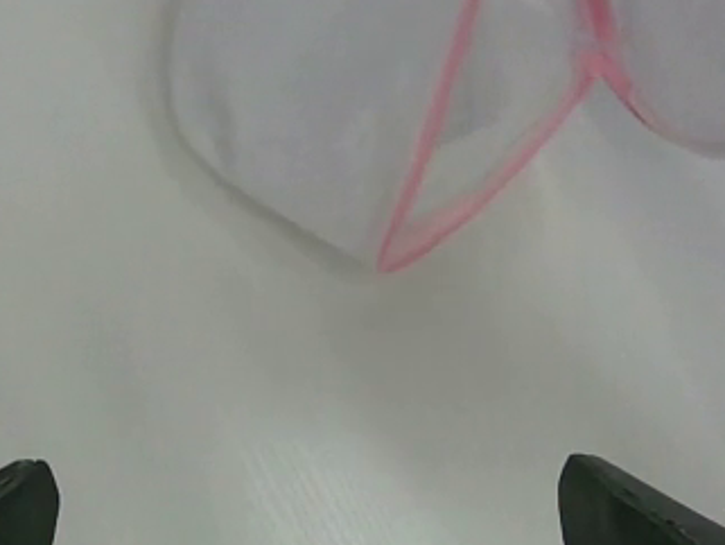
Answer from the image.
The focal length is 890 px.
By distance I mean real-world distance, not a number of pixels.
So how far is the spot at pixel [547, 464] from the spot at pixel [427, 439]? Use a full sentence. The spot at pixel [547, 464] and the spot at pixel [427, 439] are 2.6 inches apart.
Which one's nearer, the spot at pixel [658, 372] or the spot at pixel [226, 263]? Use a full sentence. Looking at the spot at pixel [658, 372] and the spot at pixel [226, 263], what sits nearer the lens is the spot at pixel [226, 263].
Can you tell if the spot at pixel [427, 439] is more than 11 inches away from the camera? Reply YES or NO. YES
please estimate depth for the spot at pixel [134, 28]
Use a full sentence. The range from the camera to the spot at pixel [134, 28] is 16.6 inches.
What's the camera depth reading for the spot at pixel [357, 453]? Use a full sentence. The spot at pixel [357, 453] appears at a camera distance of 15.6 inches.
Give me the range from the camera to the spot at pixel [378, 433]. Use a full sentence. From where the picture was taken, the spot at pixel [378, 433] is about 15.9 inches away.
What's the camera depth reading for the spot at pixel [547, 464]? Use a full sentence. The range from the camera to the spot at pixel [547, 464] is 17.0 inches.
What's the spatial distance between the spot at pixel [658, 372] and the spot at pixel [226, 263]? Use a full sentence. In the real scene, the spot at pixel [658, 372] and the spot at pixel [226, 263] are separated by 9.4 inches, point to point.
